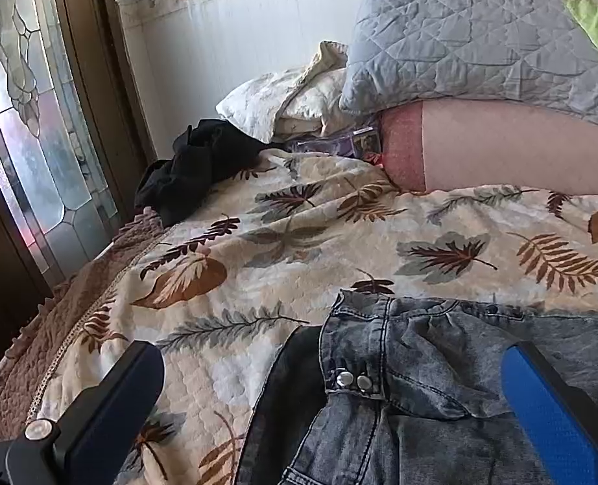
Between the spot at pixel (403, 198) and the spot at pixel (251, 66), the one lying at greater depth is the spot at pixel (251, 66).
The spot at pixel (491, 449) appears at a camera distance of 279 millimeters.
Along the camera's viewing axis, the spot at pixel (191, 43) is 1144 millimeters out.
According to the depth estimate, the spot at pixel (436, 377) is 341 millimeters from the camera.
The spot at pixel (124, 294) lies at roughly 591 millimeters from the camera.
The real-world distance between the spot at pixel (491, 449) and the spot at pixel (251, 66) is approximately 1141 millimeters.
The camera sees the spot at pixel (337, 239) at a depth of 657 millimeters.
